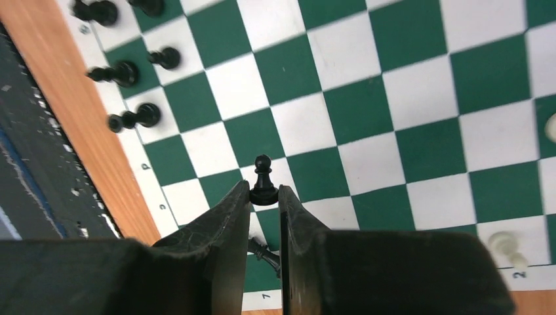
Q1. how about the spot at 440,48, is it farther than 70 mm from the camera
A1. Yes.

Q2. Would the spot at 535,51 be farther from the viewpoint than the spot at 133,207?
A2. No.

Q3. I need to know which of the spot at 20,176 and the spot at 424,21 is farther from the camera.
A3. The spot at 20,176 is further away.

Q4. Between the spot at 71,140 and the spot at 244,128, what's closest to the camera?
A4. The spot at 244,128, I think.

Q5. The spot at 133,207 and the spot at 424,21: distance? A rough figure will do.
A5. Approximately 259 mm.

